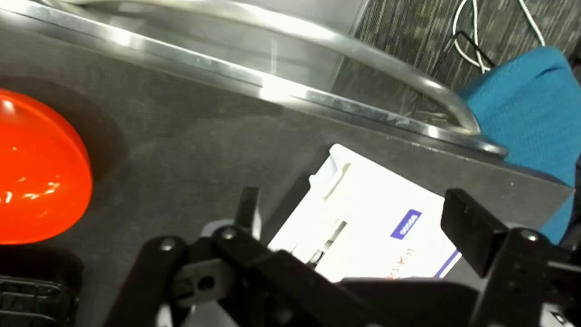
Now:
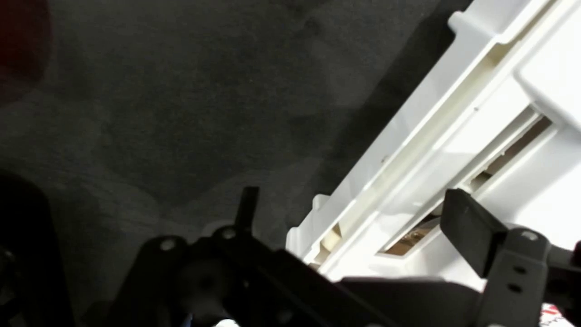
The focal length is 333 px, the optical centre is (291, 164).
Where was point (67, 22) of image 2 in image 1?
[136, 183]
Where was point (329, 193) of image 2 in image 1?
hidden
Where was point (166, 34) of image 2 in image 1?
[184, 187]
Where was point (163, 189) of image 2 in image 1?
hidden
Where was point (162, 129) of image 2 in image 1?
[170, 229]
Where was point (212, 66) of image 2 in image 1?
[204, 200]
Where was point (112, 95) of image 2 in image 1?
[147, 214]
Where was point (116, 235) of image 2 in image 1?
hidden
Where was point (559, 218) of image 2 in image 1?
[354, 267]
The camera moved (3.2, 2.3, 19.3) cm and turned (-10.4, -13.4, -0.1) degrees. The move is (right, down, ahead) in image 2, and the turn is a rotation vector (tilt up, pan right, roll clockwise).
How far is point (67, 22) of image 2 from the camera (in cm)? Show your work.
Match in image 1: (136, 183)
Lens distortion: small
Corrected for the turn = (136, 183) rotated by (10.4, 13.4, 0.1) degrees = (222, 123)
Disparity in x = 222 − 67 = 155 px
Pixels from centre = 222 − 291 = -69 px
Depth = (focal length × move right − pixels from centre × move ahead) ÷ disparity = (333 × 3.2 − (-69) × 19.3) ÷ 155 = (1065.6 − (-1331.7)) ÷ 155 = 2397.3 ÷ 155 = 15.5 cm
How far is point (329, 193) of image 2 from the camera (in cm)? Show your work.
Match in image 1: hidden, so can't triangulate
Depth by eye ≈ 22.7 cm
